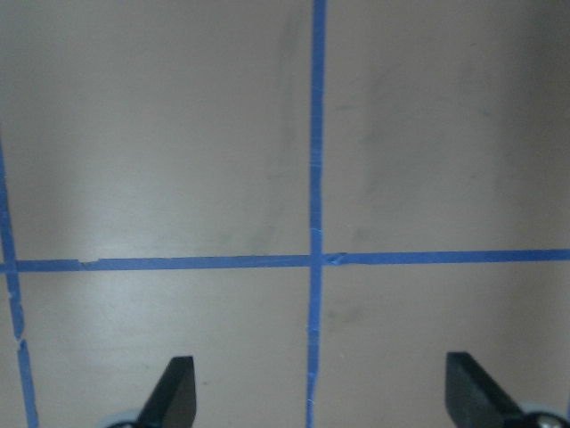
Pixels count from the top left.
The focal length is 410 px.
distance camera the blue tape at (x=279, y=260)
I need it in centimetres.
33.4 cm
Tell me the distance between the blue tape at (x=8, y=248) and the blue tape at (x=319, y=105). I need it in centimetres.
26.6 cm
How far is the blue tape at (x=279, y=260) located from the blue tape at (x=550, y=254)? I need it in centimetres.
22.4 cm
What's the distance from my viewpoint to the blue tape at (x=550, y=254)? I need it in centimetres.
34.0 cm
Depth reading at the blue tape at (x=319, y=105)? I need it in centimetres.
31.0 cm
